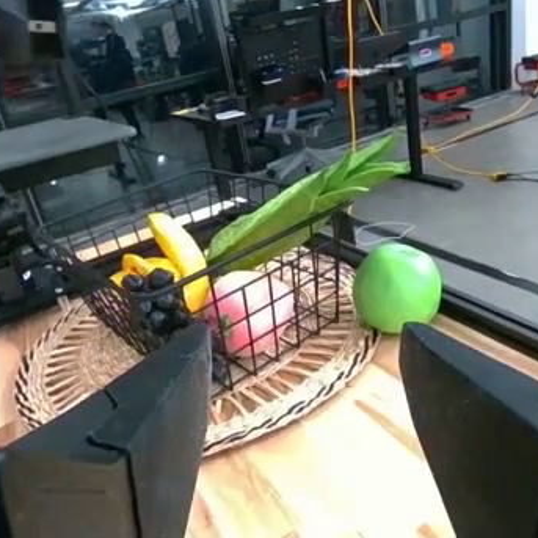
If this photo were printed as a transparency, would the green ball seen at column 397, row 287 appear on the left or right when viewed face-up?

Right.

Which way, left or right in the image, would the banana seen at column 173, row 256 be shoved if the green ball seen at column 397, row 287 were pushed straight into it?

Left.

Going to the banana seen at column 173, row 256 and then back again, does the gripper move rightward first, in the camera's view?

No.

